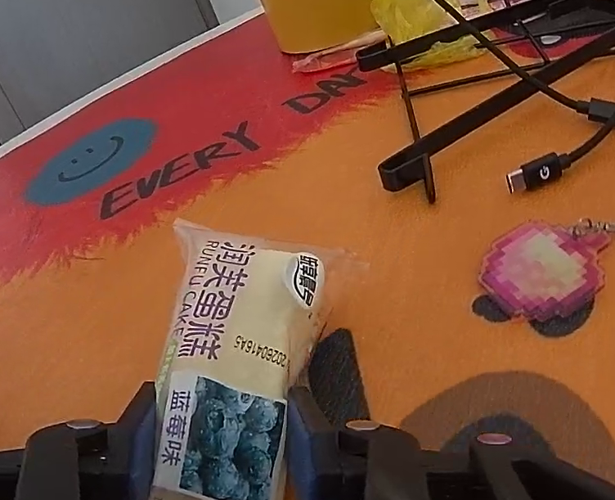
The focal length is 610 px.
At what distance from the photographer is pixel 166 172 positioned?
318 millimetres

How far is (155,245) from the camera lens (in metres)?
0.27

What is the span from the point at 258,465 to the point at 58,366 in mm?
135

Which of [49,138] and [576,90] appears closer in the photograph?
[576,90]

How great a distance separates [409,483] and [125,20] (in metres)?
1.88

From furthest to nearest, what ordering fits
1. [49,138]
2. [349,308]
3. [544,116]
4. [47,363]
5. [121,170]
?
[49,138]
[121,170]
[544,116]
[47,363]
[349,308]

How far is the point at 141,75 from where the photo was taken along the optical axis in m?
0.46

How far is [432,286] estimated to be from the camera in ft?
0.66

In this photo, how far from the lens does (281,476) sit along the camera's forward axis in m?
0.12

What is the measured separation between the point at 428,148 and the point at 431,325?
8.7cm

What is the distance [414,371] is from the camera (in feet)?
0.58

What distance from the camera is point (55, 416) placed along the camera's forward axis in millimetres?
202

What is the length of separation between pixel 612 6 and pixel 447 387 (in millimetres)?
259

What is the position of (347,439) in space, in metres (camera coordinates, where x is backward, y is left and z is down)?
(-0.099, -0.007, 0.032)

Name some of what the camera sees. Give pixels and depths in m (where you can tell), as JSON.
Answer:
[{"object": "long cream cake packet", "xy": [238, 358], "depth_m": 0.131}, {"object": "pink pixel charm", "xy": [545, 272], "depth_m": 0.186}, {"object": "black wire stand", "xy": [535, 96]}]

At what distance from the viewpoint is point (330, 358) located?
0.622 ft

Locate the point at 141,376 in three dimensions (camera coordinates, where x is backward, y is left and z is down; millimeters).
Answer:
(-207, 58, 45)

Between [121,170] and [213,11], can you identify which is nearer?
[121,170]
